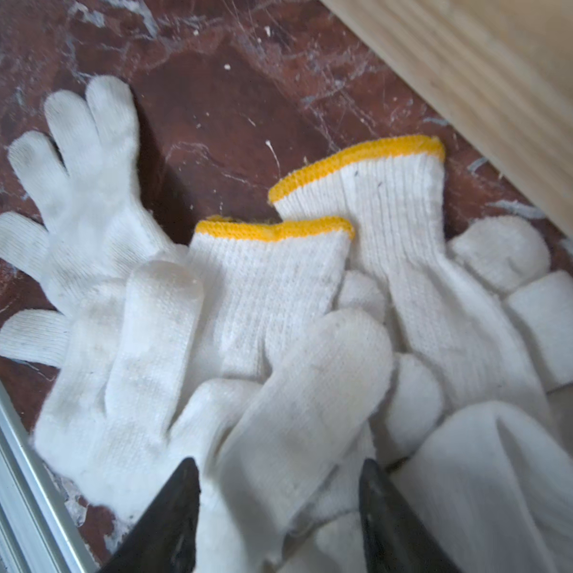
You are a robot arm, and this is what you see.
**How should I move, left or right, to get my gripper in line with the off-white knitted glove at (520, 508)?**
right

